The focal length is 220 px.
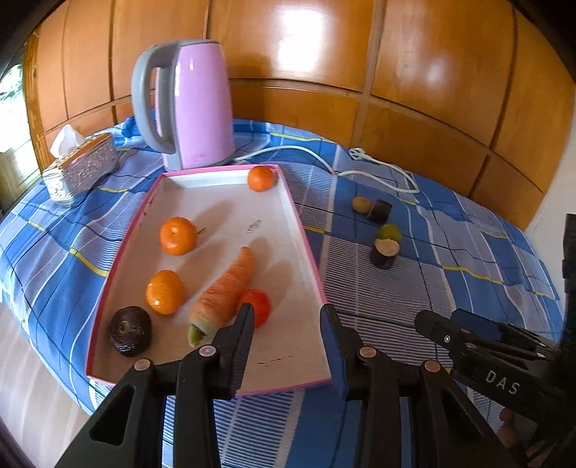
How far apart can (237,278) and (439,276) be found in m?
0.251

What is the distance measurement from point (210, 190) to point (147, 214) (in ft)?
0.331

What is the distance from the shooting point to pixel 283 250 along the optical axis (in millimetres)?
233

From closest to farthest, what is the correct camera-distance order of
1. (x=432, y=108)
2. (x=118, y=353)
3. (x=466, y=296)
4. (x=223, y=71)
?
1. (x=118, y=353)
2. (x=466, y=296)
3. (x=223, y=71)
4. (x=432, y=108)

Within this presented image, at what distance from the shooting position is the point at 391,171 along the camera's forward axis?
1.368 feet

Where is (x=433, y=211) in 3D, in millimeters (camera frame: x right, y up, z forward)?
(283, 75, 352)

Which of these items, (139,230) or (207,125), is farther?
(207,125)

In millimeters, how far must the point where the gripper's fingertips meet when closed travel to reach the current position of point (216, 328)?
53

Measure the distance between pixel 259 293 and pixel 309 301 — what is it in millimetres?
48

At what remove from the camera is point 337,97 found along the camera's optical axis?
39.8cm

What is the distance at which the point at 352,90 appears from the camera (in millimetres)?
382

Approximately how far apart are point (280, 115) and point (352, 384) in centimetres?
53.3

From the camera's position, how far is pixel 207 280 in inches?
7.80

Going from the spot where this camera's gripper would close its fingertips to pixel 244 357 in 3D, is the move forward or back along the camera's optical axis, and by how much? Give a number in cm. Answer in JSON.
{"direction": "back", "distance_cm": 4.4}

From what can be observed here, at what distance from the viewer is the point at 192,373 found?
64 mm

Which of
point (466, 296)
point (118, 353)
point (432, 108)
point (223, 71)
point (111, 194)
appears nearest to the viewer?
point (118, 353)

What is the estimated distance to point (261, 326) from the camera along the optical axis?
0.171 meters

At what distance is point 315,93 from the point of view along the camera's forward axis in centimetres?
40.0

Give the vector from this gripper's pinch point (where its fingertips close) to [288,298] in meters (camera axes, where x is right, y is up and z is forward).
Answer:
(0.003, -0.007, 0.062)

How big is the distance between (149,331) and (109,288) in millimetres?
59

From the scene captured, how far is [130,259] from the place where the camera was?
0.189 meters

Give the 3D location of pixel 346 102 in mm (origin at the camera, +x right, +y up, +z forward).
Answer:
(138, 335, 403)

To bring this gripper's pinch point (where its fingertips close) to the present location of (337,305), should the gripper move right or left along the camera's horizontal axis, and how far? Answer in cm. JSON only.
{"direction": "right", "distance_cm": 4.7}

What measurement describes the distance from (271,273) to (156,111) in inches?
12.13

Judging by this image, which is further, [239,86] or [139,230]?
[239,86]

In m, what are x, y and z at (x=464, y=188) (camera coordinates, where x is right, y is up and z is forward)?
(0.507, 0.179, 0.457)

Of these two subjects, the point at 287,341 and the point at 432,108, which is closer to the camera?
the point at 287,341
